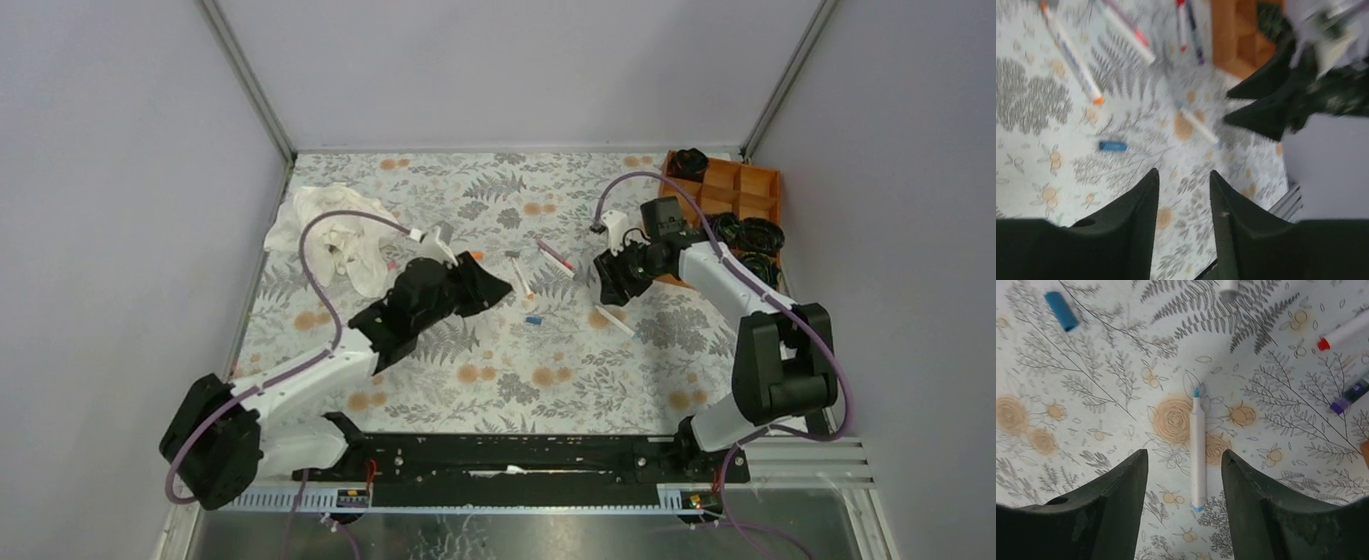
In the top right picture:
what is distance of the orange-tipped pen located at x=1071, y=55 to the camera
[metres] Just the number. 0.270
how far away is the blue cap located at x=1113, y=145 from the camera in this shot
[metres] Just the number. 0.294
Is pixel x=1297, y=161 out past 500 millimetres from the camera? Yes.
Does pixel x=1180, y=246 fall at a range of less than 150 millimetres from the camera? No.
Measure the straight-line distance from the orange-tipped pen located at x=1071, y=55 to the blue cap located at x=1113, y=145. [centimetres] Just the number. 10.7
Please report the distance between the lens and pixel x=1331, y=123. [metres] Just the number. 0.653
